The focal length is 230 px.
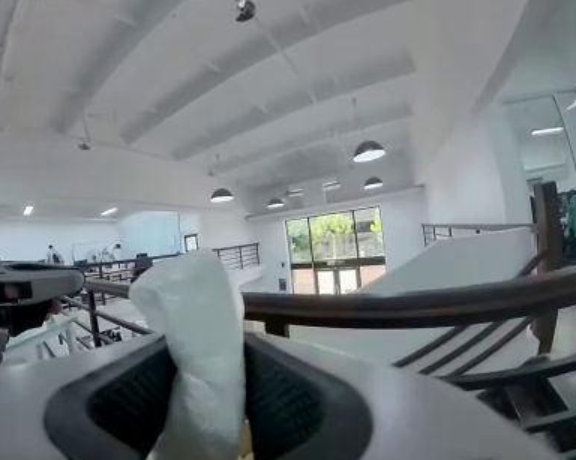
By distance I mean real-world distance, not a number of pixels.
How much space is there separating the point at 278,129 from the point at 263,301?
4.672 metres

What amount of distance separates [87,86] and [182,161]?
2891 mm

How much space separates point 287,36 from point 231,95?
4.550 feet

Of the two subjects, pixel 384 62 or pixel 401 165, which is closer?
pixel 384 62

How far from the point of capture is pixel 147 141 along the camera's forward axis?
4.015 meters

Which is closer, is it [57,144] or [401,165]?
[57,144]

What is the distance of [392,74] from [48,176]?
630.5 centimetres

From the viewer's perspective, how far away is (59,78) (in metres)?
1.527

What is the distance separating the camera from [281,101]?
3.894 meters

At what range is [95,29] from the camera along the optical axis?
4.090 ft

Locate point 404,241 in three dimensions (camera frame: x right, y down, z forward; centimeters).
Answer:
(331.8, 35.6, 655.9)

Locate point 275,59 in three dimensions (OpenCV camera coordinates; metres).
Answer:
(-0.039, -2.387, 2.755)

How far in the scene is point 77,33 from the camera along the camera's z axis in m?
1.163

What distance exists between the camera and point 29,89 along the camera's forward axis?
135.2 centimetres

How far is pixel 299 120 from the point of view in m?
4.453

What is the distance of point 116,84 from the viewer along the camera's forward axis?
2.059 m

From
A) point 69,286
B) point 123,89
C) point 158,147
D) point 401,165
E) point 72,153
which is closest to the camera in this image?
point 69,286
